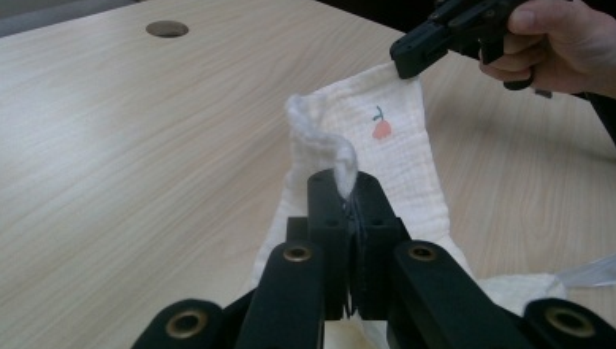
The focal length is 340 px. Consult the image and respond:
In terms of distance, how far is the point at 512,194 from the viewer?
29.6 centimetres

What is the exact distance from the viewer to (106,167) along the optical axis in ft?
0.827

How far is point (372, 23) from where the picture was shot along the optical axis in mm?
530

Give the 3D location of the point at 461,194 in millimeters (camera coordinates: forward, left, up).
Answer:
(287, -128, -17)

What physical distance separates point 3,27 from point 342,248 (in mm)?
1511

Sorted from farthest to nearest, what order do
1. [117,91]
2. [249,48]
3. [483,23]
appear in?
[249,48]
[117,91]
[483,23]

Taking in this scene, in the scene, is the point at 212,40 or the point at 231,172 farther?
the point at 212,40

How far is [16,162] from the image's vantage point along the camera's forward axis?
9.55 inches

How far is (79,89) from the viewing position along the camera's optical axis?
12.22 inches

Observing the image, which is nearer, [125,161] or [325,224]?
[325,224]

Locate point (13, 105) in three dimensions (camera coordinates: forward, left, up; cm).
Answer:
(28.3, 24.5, 5.7)

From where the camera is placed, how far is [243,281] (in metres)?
0.205

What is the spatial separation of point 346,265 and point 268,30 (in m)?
0.433

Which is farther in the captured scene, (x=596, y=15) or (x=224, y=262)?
(x=596, y=15)

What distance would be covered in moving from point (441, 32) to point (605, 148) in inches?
10.54

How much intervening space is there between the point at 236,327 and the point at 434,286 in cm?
3.7

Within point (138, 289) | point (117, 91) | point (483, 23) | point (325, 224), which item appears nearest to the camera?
point (325, 224)

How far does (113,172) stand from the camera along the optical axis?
25.0 centimetres

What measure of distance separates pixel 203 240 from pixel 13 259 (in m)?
0.105

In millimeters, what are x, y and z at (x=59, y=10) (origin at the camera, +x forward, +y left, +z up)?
(1258, 916, 604)

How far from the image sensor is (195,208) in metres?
0.238

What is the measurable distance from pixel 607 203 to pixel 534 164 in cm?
6.5

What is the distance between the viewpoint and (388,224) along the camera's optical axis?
0.078 metres
